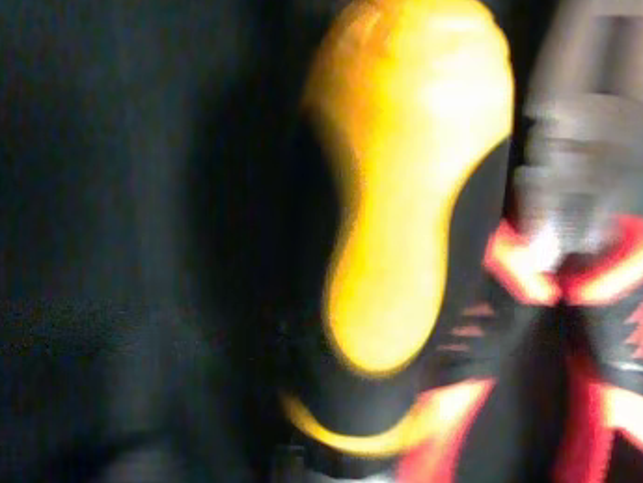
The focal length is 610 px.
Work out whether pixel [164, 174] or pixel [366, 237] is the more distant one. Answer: pixel [164, 174]
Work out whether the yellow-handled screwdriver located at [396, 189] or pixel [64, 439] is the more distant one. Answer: pixel [64, 439]
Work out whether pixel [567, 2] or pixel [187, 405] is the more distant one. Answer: pixel [187, 405]
